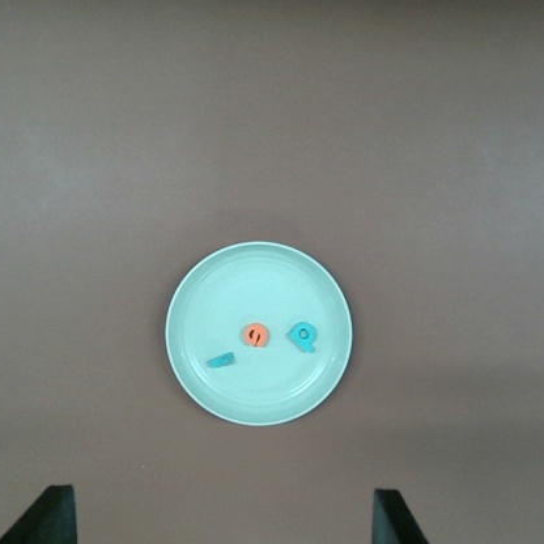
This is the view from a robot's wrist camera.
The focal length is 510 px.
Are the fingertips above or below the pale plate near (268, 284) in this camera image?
Below
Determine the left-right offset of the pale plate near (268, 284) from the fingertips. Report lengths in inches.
Right: 0.9 in
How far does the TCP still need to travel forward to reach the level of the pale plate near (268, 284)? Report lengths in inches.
15.6 in
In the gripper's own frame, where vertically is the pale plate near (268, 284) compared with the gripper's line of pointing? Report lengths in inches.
Up: 1.9 in
